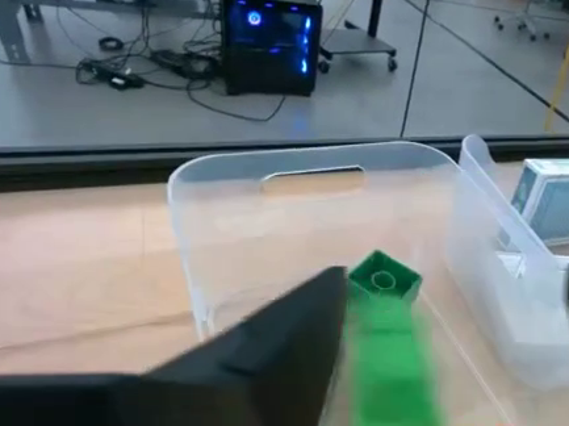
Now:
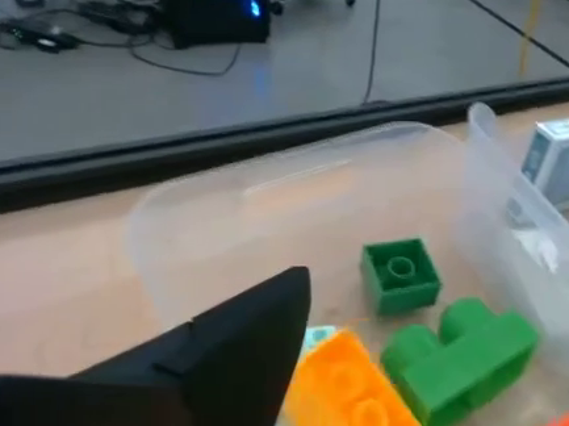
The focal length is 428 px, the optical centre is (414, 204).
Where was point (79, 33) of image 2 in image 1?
[147, 75]
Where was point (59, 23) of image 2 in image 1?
[131, 65]
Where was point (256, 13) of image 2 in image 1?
[304, 70]
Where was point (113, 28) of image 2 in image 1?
[177, 73]
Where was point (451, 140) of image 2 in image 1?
[445, 159]
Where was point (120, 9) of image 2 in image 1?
[185, 58]
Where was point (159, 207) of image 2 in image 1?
[190, 177]
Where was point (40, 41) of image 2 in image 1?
[113, 79]
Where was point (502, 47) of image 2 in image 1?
[532, 119]
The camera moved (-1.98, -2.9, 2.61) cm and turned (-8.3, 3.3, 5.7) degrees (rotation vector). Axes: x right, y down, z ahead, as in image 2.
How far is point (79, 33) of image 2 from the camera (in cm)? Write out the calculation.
Match in image 1: (147, 75)
Lens distortion: small
Without the rotation = (147, 75) rotated by (8.3, -3.3, -5.7) degrees = (80, 29)
Disparity in y = 29 - 33 = -4 px, too small to triangulate
Depth ≈ 196.4 cm
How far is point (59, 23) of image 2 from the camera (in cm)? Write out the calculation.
Match in image 1: (131, 65)
Lens distortion: small
Without the rotation = (131, 65) rotated by (8.3, -3.3, -5.7) degrees = (59, 19)
Disparity in y = 19 - 23 = -4 px, too small to triangulate
Depth ≈ 200.1 cm
